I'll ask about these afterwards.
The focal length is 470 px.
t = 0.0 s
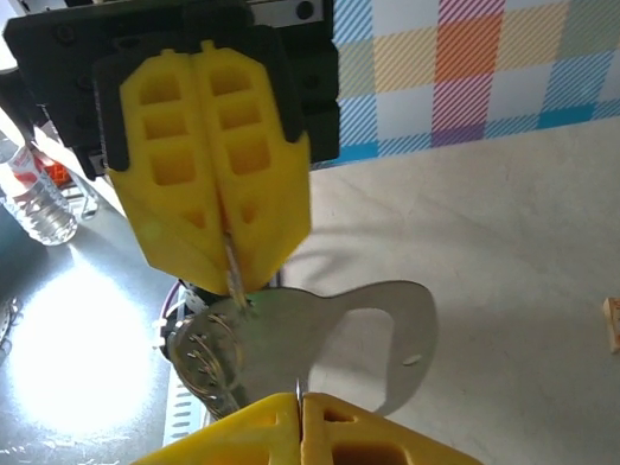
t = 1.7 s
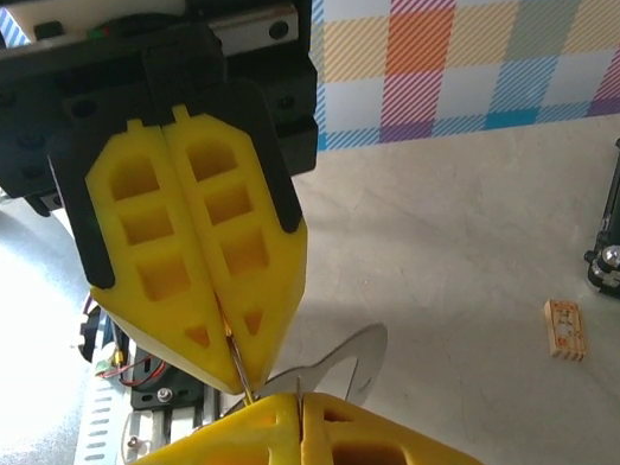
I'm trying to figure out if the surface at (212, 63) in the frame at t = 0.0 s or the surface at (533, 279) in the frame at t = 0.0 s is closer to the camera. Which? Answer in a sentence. The surface at (212, 63) in the frame at t = 0.0 s is nearer.
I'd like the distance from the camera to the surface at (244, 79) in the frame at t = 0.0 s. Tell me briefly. Roughly 126 mm from the viewpoint.
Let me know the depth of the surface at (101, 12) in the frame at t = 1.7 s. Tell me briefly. Around 122 mm.
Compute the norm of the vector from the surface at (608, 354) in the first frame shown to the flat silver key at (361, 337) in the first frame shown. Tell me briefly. ~248 mm
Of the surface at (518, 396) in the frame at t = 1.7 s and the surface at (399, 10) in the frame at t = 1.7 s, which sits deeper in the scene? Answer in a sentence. That would be the surface at (399, 10) in the frame at t = 1.7 s.
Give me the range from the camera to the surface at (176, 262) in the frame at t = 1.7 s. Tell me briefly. 102 mm, roughly.
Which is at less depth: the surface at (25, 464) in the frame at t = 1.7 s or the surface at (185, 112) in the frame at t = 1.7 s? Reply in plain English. Should be the surface at (185, 112) in the frame at t = 1.7 s.
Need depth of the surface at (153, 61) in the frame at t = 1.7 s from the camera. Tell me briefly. Estimated at 111 mm.
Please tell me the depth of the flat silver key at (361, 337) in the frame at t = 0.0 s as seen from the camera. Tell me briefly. 522 mm from the camera.
